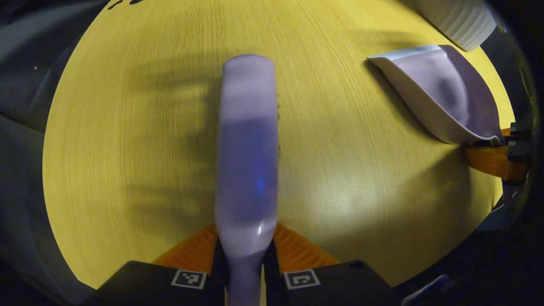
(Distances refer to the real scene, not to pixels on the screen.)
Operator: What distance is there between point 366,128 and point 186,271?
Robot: Approximately 20 cm.
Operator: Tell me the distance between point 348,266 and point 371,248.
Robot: Approximately 12 cm.
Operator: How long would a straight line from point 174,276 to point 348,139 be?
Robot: Approximately 18 cm.
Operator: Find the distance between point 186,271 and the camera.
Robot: Approximately 7 cm.
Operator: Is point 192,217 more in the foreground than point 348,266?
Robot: No.
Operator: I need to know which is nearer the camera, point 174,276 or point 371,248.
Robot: Point 174,276.
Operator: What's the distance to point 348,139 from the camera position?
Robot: Approximately 18 cm.
